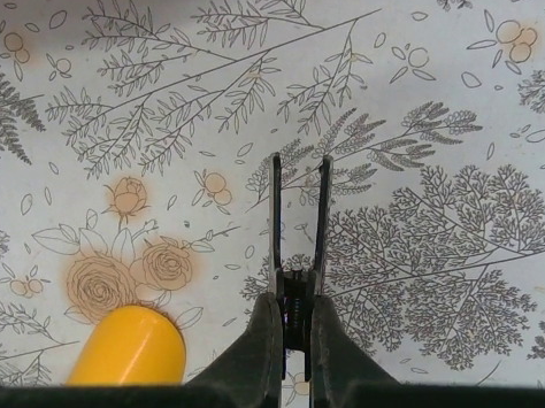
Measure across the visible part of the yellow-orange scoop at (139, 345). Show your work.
Actual size ≈ 5.3 cm
Endpoints: (85, 345), (184, 345)
Apparent size = 184 - 85 = 99 px
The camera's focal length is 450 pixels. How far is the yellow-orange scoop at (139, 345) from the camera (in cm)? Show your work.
Distance = focal length × actual size / apparent size = 450 × 5.3 / 99 = 24.1 cm
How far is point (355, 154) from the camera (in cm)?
20.5
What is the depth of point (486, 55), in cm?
18.6
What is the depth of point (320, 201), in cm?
21.0
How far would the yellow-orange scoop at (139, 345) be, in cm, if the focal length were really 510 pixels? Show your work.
Distance = focal length × actual size / apparent size = 510 × 5.3 / 99 = 27.3 cm
